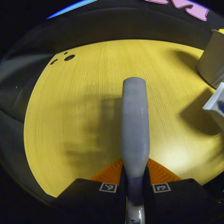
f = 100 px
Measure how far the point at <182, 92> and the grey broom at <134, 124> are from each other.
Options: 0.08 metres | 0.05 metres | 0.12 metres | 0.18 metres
0.18 metres
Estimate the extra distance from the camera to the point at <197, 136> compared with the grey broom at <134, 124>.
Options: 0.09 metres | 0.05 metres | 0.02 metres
0.05 metres
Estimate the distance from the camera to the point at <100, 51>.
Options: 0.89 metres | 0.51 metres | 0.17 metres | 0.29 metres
0.29 metres
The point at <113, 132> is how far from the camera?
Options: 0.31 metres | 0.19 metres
0.19 metres
